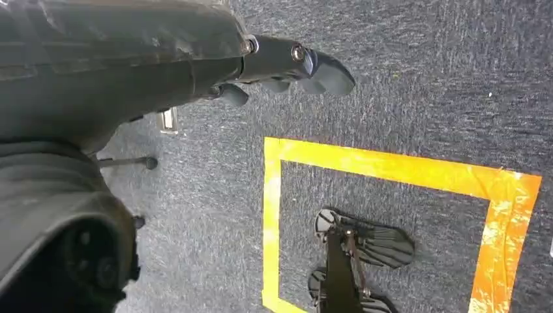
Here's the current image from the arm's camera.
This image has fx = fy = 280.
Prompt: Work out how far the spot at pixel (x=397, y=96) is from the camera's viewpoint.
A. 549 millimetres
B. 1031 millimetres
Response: A

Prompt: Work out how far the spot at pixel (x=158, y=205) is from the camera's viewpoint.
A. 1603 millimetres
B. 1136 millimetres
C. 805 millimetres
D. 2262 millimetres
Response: B

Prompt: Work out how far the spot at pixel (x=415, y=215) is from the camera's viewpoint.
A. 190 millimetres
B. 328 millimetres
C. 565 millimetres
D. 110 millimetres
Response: C

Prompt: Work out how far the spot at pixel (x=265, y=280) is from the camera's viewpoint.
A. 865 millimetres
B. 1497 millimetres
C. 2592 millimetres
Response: A

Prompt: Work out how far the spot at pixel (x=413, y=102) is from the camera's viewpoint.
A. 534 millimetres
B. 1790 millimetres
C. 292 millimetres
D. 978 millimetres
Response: A

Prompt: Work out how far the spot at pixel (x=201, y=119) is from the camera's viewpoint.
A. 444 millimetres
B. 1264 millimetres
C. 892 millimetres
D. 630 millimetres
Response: C

